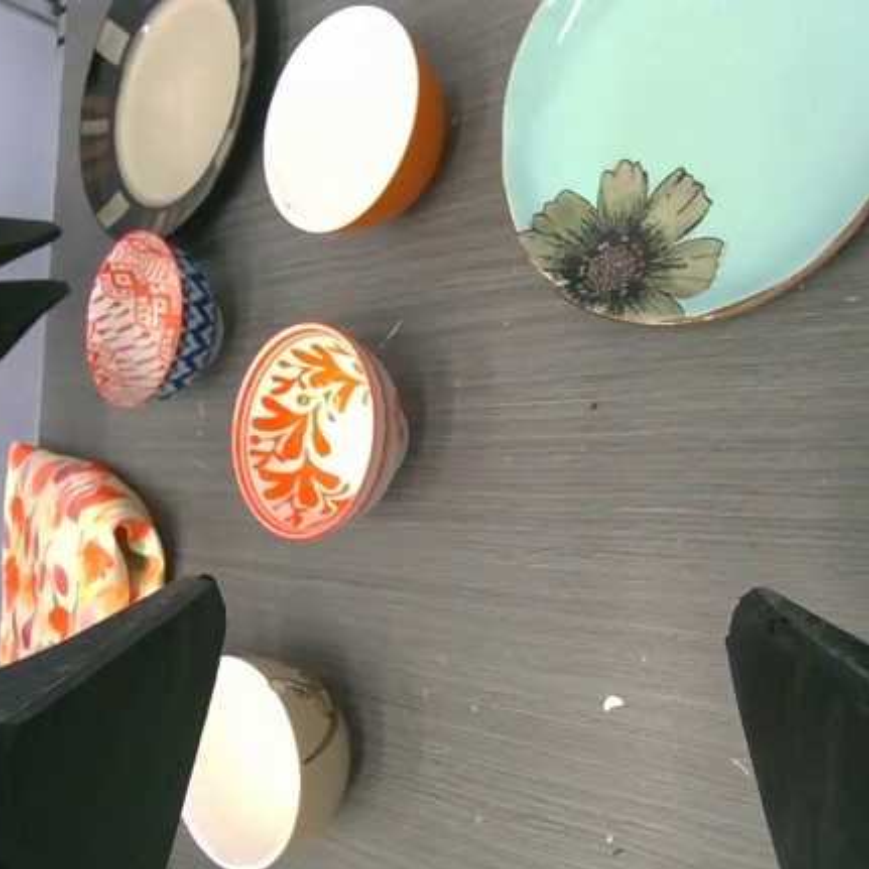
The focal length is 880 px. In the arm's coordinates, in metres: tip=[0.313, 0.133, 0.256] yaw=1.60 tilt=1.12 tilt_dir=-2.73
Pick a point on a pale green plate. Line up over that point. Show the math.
Pale green plate: at (714, 144)
Going straight down, the gripper lands at: (860, 594)
Offset right in the picture ≈ -0.045 m
Offset up in the picture ≈ 0.193 m
Picture right, in the arm's axes = (cos(yaw), sin(yaw)) = (cos(1.60), sin(1.60)) = (-0.029, 1.000)
Picture up, in the arm's axes = (-sin(yaw), cos(yaw)) = (-1.000, -0.029)
Move = offset right × picture right + offset up × picture up = -0.045 × (-0.029, 1.000) + 0.193 × (-1.000, -0.029) = (-0.192, -0.051) m
Target = tip + move = (0.313, 0.133) + (-0.192, -0.051) = (0.121, 0.082) m
Length of the move = √((-0.192)² + (-0.051)²) = 0.199 m
Lined up already (within 0.02 m)? 0.199 ≥ 0.02, so no
